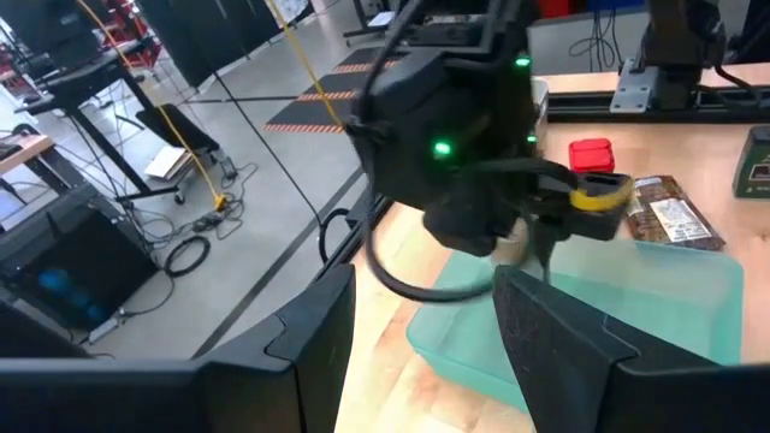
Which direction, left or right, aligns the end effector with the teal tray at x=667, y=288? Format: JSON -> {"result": "right"}
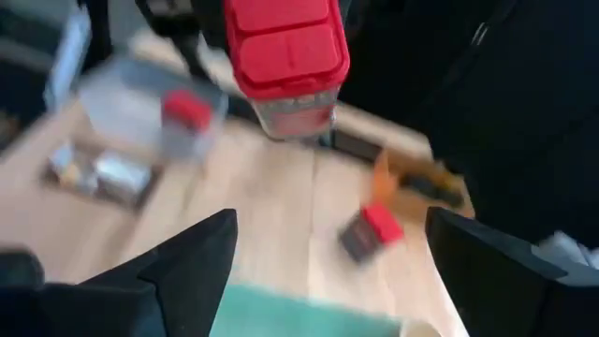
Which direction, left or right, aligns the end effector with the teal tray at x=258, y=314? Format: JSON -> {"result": "left"}
